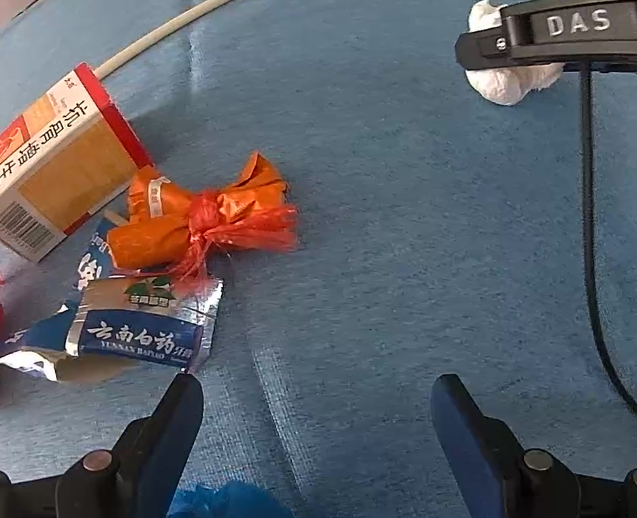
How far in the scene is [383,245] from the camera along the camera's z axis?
153 mm

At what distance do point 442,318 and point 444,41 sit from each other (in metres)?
0.162

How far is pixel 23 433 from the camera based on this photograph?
131 mm

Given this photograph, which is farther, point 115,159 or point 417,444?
point 115,159

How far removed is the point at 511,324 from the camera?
0.448 feet

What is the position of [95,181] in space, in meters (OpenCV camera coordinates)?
(-0.098, -0.035, 0.155)

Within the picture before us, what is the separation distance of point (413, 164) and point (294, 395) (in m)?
0.106

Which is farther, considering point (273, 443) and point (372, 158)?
point (372, 158)

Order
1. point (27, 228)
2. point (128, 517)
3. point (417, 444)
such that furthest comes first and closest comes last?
point (27, 228)
point (417, 444)
point (128, 517)

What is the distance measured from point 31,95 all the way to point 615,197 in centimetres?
37.9

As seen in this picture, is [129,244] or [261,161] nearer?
[129,244]

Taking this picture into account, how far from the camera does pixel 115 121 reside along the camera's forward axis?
146 millimetres

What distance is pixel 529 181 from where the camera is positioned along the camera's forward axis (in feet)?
0.525

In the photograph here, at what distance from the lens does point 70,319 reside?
0.391 feet

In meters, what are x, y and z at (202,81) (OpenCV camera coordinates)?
(-0.064, -0.099, 0.201)

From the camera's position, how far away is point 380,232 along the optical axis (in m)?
0.155

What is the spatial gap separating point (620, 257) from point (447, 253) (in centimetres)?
8.6

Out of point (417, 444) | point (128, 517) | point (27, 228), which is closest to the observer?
point (128, 517)

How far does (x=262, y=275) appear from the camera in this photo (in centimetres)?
15.1

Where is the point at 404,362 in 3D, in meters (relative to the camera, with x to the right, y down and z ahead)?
(0.030, 0.036, 0.135)

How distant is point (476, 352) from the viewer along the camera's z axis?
134 mm

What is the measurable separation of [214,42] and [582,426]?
0.895 ft
